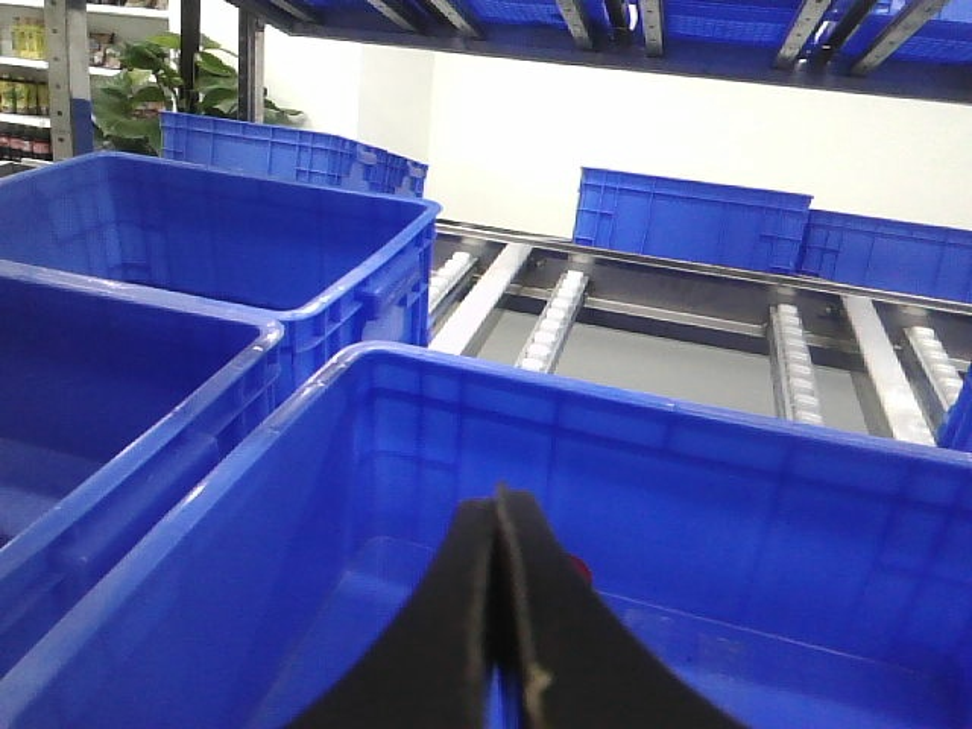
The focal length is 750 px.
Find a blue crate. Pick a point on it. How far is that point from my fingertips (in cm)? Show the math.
Where the fingertips would meet: pixel (500, 552), depth ≈ 11.7 cm
Blue crate: pixel (632, 213), depth ≈ 146.1 cm
Forward = object depth - fingertip depth = 146.1 - 11.7 = 134.4 cm
Right of the fingertips ≈ 29.2 cm
Down from the fingertips ≈ -29.3 cm
Distance = √(forward² + right² + down²) = √(134.4² + 29.2² + (-29.3)²) = 140.6 cm
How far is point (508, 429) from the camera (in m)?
0.490
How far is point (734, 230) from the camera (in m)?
1.426
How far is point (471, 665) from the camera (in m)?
0.071
